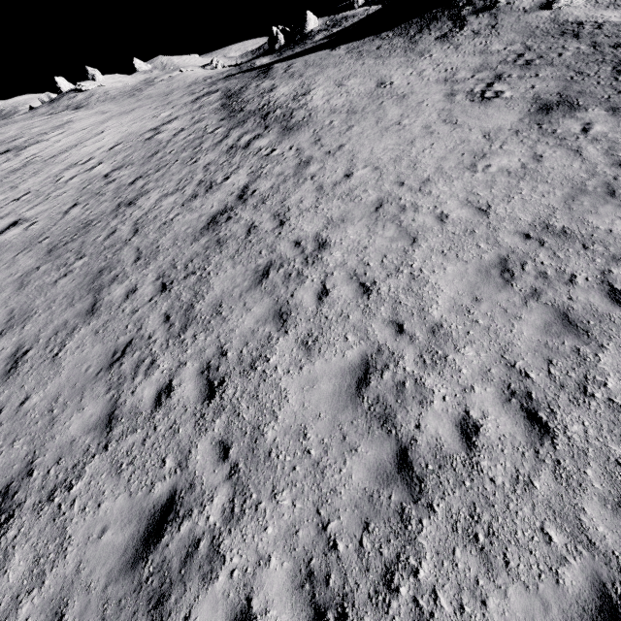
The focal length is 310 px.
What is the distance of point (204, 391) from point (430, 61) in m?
21.6

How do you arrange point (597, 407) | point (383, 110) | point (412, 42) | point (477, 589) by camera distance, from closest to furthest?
1. point (477, 589)
2. point (597, 407)
3. point (383, 110)
4. point (412, 42)

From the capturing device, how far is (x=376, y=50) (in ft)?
71.2

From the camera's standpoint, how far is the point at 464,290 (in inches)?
268

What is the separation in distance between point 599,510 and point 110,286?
38.8ft

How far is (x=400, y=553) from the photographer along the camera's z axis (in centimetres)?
407

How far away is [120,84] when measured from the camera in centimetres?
6500

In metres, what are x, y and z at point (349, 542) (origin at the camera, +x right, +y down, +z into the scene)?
(0.54, 3.19, 4.26)

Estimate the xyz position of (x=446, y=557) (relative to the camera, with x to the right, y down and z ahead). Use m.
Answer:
(1.73, 3.14, 3.95)

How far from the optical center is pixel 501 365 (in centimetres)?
554

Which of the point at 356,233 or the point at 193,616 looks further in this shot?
the point at 356,233

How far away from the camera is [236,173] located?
1324 centimetres

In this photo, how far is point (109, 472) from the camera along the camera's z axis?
562 centimetres

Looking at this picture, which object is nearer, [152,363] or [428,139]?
[152,363]

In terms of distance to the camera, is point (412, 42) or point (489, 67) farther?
point (412, 42)

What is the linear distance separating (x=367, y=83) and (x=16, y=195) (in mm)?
20075

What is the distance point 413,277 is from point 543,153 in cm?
677

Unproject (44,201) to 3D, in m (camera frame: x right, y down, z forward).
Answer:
(-13.17, -5.40, 15.35)

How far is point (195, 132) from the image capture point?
1792 centimetres

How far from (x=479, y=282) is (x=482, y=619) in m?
5.60

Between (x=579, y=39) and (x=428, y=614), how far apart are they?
24.2m

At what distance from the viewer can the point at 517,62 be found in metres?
15.2

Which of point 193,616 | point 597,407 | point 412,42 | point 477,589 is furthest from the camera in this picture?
point 412,42
